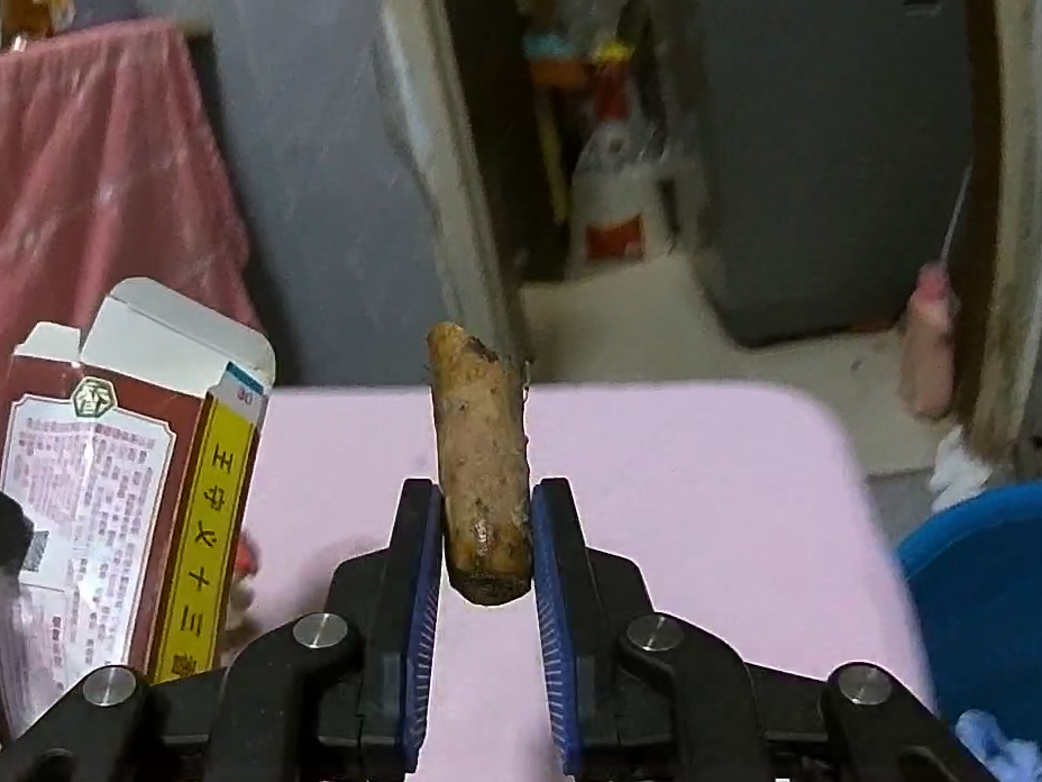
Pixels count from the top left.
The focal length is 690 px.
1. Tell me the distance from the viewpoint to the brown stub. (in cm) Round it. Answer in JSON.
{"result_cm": 12}
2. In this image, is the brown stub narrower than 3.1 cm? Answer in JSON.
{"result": true}
